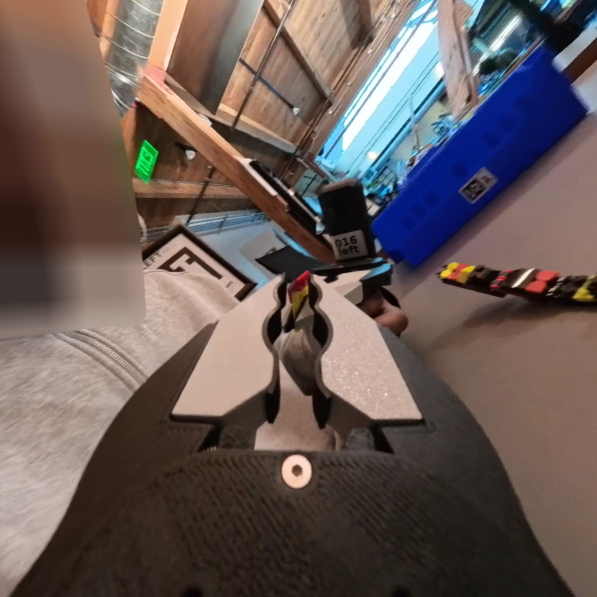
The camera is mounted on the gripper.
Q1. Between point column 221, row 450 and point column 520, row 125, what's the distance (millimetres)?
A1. 479 millimetres

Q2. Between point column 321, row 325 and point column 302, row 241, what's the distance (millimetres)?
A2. 1949 millimetres

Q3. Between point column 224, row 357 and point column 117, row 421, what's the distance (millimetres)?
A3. 30 millimetres

